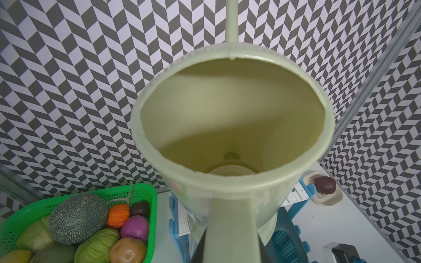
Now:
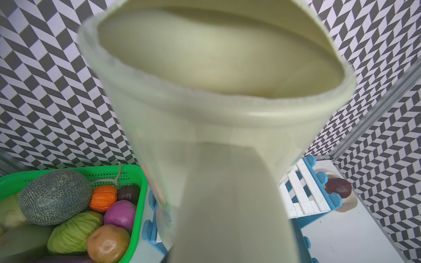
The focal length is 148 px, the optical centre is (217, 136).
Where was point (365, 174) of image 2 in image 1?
[347, 170]
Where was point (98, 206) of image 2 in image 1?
[114, 222]
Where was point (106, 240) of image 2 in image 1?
[127, 250]
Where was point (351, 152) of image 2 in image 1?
[334, 152]
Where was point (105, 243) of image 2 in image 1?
[126, 252]
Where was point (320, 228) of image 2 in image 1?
[313, 223]
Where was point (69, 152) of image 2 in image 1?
[84, 177]
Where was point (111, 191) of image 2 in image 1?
[124, 208]
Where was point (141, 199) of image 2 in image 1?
[152, 213]
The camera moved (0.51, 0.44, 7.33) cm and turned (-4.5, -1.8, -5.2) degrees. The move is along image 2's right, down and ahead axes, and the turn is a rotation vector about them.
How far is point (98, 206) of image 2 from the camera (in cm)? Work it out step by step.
Match in image 1: (114, 222)
Lens distortion: small, but non-square pixels can throw off triangulation
Depth by eye ≈ 38.6 cm
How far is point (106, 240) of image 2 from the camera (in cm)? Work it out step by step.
Match in image 1: (127, 250)
Lens distortion: small, but non-square pixels can throw off triangulation
Depth by eye ≈ 32.4 cm
